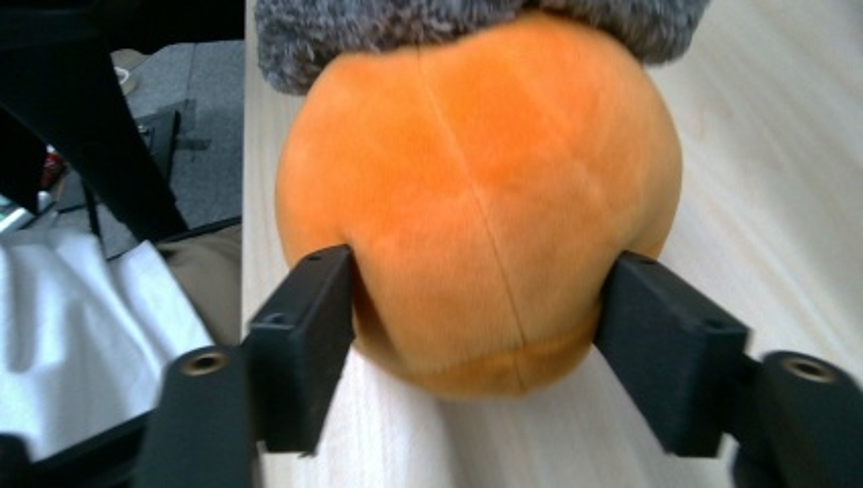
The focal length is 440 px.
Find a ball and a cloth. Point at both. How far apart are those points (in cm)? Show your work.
Ball: pixel (477, 194), depth ~ 8.5 cm
Cloth: pixel (408, 25), depth ~ 9.2 cm
Difference in the image plane ~ 3.9 cm
Depth difference = 9.2 - 8.5 = 0.7 cm
Distance = sqrt(difference in the image plane**2 + depth difference**2) = sqrt(3.9**2 + 0.7**2) = 4.0 cm
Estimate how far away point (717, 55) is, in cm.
25.2
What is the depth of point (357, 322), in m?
0.099
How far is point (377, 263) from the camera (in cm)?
8.8
